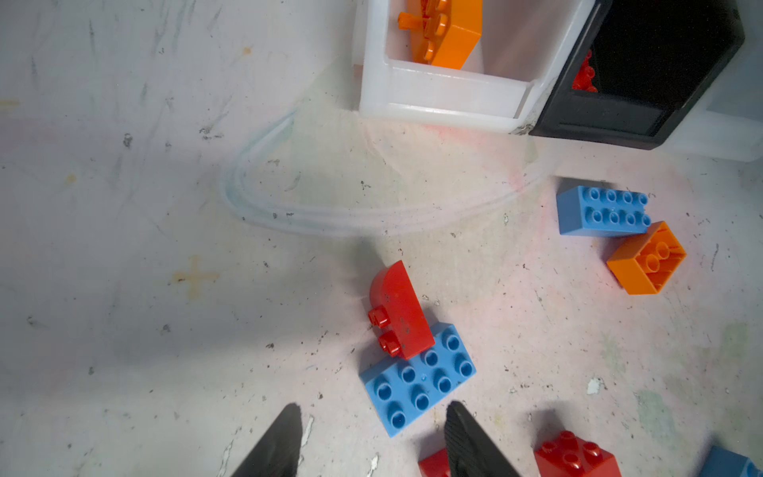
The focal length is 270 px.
### Would the orange brick located at column 650, row 254 get closer to the centre if the camera's view shifted right?
yes

### From the camera's view, can you rule out the orange brick located at column 650, row 254 being to the right of the blue brick located at column 406, row 386?
no

